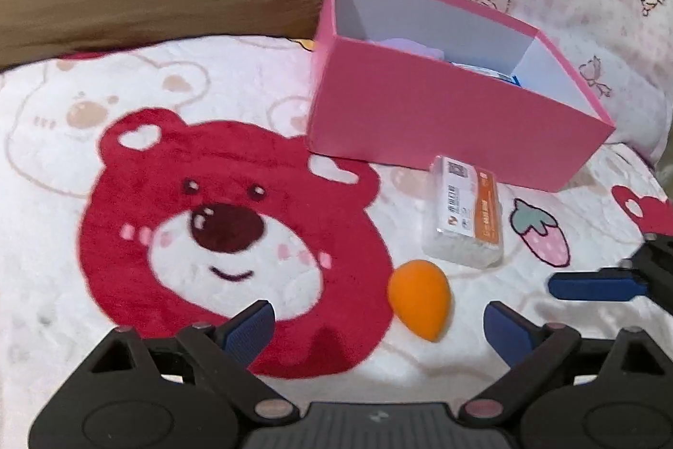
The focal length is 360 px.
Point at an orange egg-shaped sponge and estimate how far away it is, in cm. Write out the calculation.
Pixel: (419, 298)
Opposite edges: (388, 281), (451, 312)
Size in pixels = sqrt((451 - 388)^2 + (312 - 281)^2) = 70 px
Real size ≈ 4.4 cm
Distance from the camera = focal length * real size / size in pixels = 360 * 4.4 / 70 = 22.6 cm
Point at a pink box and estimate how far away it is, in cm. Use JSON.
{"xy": [445, 127], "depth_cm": 27.9}
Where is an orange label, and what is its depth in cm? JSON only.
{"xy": [487, 206], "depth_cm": 27.6}
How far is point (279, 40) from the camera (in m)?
0.375
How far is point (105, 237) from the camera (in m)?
0.187
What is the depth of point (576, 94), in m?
0.342
